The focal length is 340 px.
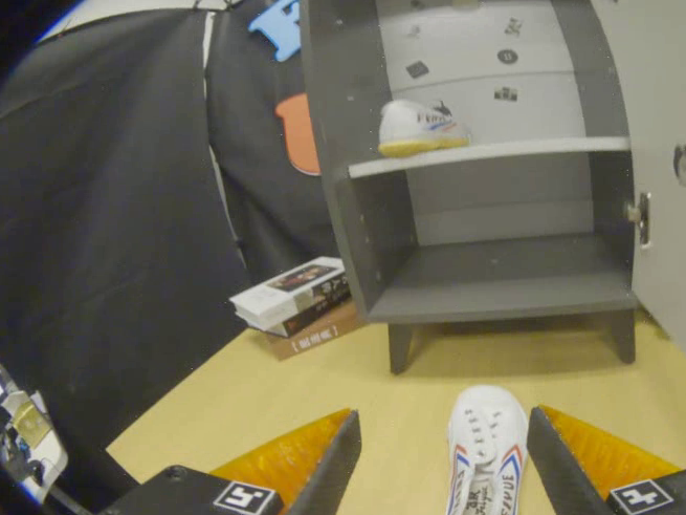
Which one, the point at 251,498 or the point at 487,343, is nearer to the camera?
the point at 251,498

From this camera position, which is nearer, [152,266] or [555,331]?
[555,331]

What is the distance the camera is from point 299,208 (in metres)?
0.953

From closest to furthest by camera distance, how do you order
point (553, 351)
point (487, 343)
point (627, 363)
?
point (627, 363) < point (553, 351) < point (487, 343)

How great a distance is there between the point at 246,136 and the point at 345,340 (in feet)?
2.535

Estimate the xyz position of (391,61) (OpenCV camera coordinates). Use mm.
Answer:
(60, -436, 561)

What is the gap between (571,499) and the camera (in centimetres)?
5.9

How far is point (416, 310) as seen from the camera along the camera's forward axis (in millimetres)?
364

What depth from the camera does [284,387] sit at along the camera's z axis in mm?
461

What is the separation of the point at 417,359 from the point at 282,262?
688 mm

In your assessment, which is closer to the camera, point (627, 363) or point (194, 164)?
point (627, 363)

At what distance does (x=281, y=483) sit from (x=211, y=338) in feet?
3.342

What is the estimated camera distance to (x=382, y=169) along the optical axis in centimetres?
38.0

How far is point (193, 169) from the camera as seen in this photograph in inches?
39.41

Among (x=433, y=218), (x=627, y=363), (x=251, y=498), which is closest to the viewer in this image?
(x=251, y=498)

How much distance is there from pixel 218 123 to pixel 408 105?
0.871 meters

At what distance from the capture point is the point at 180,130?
0.960m

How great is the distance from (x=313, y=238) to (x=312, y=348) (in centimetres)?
46.7

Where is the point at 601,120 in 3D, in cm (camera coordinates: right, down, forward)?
(33.0, -23.4, 33.7)

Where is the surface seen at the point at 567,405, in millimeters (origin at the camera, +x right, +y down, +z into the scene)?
(217, 171, 260)

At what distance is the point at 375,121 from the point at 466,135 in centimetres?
14.1

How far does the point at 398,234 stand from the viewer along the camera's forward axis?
1.719 feet

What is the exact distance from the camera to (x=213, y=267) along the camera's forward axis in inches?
40.81
